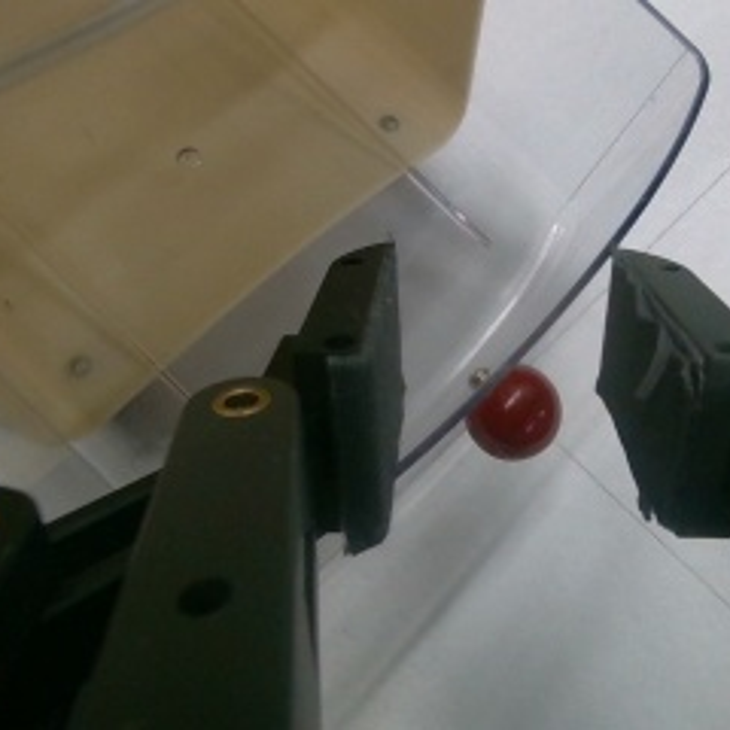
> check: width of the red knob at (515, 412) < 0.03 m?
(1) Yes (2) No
1
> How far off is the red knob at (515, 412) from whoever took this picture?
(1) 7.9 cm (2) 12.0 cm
2
